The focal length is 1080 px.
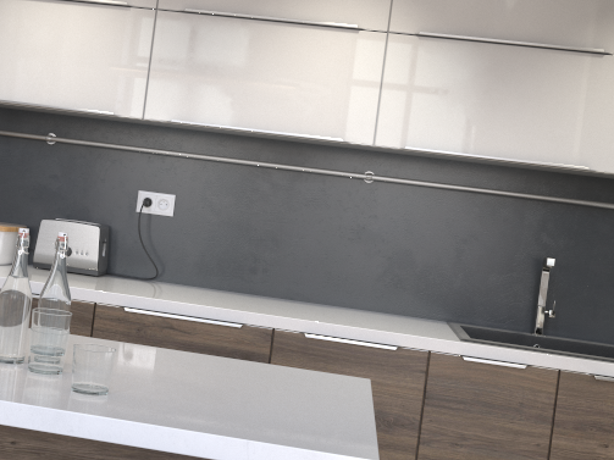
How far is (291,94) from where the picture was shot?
3.81 meters

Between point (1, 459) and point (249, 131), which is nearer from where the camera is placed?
point (1, 459)

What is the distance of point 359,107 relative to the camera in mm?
3802

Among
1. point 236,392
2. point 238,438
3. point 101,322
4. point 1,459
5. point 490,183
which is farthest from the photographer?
point 490,183

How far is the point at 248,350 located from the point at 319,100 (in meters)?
0.91

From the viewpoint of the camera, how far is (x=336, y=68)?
3803 millimetres

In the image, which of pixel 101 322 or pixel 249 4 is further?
pixel 249 4

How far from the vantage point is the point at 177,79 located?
12.6 feet

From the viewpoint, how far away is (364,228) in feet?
13.6

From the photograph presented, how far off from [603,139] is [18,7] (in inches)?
82.7

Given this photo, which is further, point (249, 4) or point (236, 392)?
point (249, 4)

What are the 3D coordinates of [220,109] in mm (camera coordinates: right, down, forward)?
(-307, -429, 3821)

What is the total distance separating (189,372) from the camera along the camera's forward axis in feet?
7.48

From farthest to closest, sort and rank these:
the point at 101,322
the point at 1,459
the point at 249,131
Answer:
1. the point at 249,131
2. the point at 101,322
3. the point at 1,459

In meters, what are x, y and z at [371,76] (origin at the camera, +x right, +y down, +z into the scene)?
(0.22, -0.54, 3.80)

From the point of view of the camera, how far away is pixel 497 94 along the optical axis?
3.78 m

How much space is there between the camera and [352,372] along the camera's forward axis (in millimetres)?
3546

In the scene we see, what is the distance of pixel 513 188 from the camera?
411 cm

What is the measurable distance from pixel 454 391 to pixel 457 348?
0.45 feet

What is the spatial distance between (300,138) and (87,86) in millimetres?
793

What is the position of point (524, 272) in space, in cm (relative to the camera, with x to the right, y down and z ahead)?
(79, 15, 411)

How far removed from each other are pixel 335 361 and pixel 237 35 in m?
1.19

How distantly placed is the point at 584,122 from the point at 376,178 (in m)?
0.76
